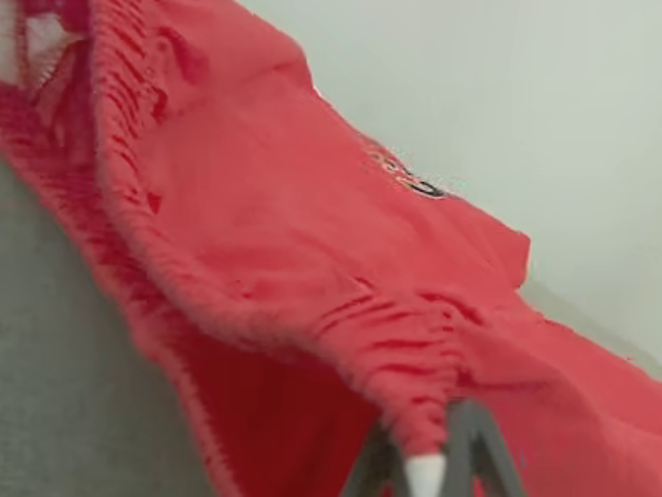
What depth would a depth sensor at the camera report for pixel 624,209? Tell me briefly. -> The distance between the lens and pixel 624,209 is 667mm.
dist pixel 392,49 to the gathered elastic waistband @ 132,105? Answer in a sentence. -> distance from pixel 392,49 to the gathered elastic waistband @ 132,105 is roughly 360mm
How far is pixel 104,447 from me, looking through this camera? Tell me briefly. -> Pixel 104,447 is at a depth of 162mm.
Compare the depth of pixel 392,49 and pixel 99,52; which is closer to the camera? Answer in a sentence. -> Of pixel 392,49 and pixel 99,52, the lower depth value goes to pixel 99,52.
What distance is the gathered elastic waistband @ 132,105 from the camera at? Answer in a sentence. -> Judging by eye, the gathered elastic waistband @ 132,105 is 190mm from the camera.
